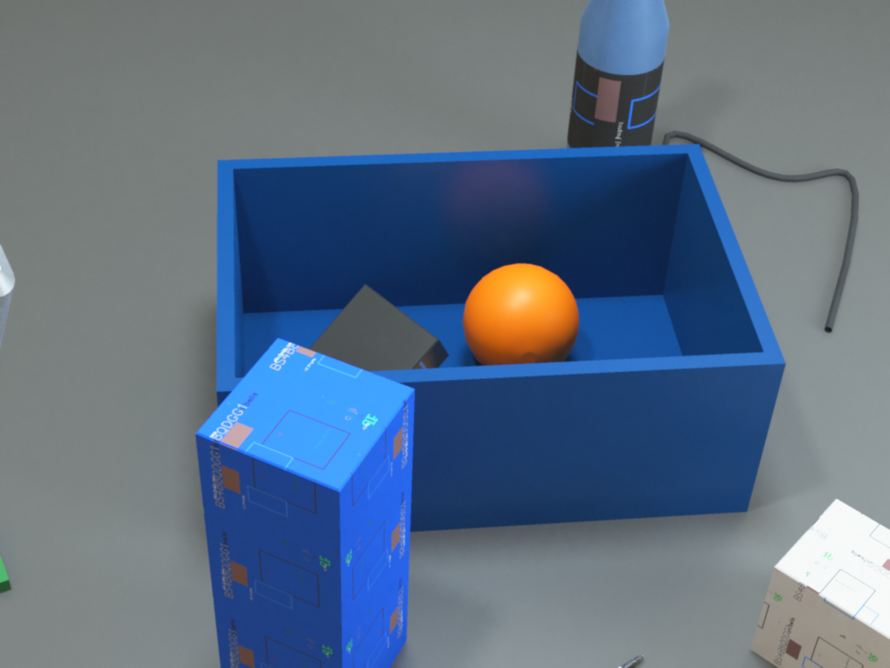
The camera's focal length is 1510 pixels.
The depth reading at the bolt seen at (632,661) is 31.4 inches.
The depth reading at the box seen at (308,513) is 25.7 inches.
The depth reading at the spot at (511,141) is 45.3 inches.
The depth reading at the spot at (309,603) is 27.4 inches.
